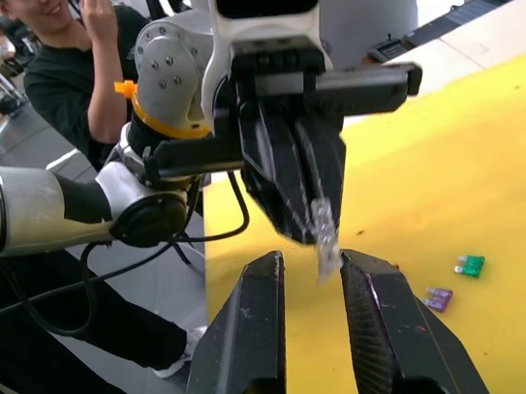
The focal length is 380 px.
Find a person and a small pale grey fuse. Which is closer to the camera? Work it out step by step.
Person: at (65, 58), depth: about 96.0 cm
Small pale grey fuse: at (324, 237), depth: about 9.6 cm
Comparison: 9.6 < 96.0
Closer to the camera: small pale grey fuse
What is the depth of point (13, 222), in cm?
25.6
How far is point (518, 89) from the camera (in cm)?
40.1
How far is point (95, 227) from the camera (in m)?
0.303
